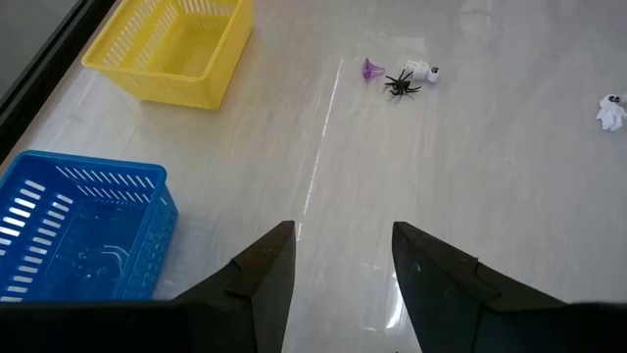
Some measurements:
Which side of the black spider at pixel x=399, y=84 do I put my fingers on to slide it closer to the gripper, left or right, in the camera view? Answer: right
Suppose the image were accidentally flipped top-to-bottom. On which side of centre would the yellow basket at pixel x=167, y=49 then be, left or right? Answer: left
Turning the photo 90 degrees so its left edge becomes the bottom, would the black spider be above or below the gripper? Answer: above
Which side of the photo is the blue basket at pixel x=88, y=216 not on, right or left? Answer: right
